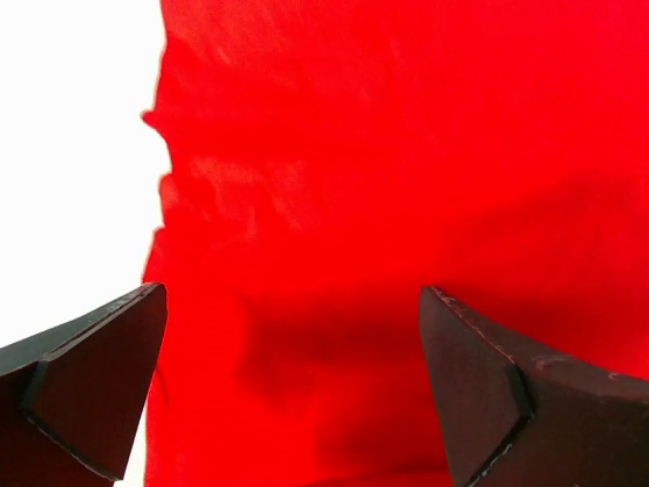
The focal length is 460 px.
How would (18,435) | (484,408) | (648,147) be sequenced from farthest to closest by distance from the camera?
(648,147)
(484,408)
(18,435)

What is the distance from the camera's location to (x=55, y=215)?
0.738 feet

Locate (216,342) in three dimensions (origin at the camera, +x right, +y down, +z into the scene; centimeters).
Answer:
(-4.7, 4.3, 19.8)

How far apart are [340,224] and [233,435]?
11.0cm

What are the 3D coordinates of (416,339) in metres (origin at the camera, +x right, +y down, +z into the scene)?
(0.033, 0.035, 0.167)

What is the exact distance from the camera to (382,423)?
0.176 metres

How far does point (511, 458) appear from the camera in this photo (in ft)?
0.271

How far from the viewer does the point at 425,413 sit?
6.66 inches

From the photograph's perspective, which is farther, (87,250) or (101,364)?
(87,250)

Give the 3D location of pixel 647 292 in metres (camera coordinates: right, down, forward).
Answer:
(0.096, 0.015, 0.139)

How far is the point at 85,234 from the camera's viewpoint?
21.9cm

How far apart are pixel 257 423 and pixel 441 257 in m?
0.108

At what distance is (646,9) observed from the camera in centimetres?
13.0

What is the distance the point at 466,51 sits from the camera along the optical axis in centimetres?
14.8

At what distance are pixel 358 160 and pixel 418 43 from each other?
0.043 meters

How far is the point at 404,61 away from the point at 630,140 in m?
0.073

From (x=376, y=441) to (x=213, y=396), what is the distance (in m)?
0.076

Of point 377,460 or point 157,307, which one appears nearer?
point 157,307

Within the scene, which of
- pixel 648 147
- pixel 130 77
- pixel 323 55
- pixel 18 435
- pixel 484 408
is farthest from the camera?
pixel 130 77

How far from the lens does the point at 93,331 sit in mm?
100

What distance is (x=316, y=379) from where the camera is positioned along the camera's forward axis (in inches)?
7.24

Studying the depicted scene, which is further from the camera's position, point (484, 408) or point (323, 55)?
point (323, 55)

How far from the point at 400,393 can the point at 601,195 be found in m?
0.095
